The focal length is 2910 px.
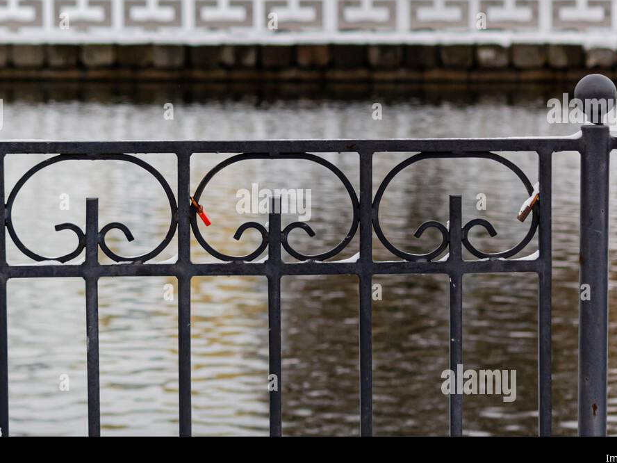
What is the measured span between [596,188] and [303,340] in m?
7.87

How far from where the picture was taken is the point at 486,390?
13.5m

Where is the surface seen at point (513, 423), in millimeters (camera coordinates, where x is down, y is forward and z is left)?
(818, 12432, -875)

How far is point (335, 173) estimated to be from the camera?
7.31m

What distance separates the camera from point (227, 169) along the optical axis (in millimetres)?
32898

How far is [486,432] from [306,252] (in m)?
10.4

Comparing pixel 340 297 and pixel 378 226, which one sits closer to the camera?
pixel 378 226

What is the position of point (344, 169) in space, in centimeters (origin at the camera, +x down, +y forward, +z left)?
(-68, 3232, -40)

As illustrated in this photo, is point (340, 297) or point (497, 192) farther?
point (497, 192)

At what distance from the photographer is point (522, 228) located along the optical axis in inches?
922

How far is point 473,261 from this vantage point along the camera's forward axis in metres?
7.52

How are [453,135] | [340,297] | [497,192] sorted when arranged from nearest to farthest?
[340,297], [497,192], [453,135]

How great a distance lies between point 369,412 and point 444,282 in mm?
11472

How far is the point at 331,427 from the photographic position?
12220 mm

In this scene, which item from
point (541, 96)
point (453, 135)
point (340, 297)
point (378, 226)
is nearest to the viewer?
point (378, 226)

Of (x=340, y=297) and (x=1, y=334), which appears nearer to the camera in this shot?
(x=1, y=334)

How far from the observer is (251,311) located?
17075mm

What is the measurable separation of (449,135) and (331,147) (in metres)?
35.0

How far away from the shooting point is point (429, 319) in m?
16.8

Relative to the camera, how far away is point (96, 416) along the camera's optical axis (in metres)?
7.70

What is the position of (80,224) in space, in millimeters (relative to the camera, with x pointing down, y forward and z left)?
(-52, 22777, 1785)

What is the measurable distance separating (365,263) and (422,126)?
125 ft

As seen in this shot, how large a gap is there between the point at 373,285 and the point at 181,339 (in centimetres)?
1287
